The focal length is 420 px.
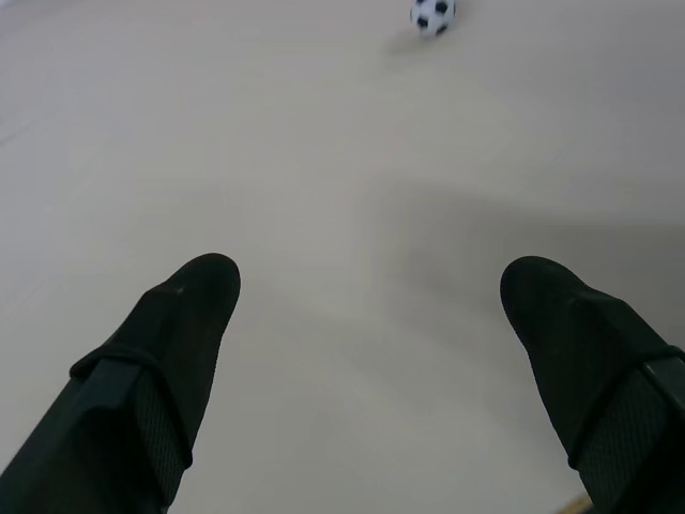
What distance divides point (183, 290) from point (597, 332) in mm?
72

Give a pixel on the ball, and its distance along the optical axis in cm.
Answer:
[434,16], 25.2 cm

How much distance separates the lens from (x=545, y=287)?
0.284 ft

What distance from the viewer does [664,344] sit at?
6.4 cm

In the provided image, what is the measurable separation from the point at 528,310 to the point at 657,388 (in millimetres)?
35

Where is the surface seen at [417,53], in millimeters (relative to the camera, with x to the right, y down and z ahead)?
(45, -123, 251)

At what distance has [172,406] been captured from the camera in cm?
6.6

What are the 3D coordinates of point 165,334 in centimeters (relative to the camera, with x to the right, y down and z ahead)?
(-2.8, 1.2, 6.7)

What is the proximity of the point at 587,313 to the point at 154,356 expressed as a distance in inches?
2.80

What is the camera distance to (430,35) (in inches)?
10.06

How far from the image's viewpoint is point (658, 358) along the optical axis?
0.063 meters

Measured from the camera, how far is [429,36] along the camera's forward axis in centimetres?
25.5

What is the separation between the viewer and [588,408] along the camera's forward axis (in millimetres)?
69

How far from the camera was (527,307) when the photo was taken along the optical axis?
0.305 feet

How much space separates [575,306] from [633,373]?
0.60 inches
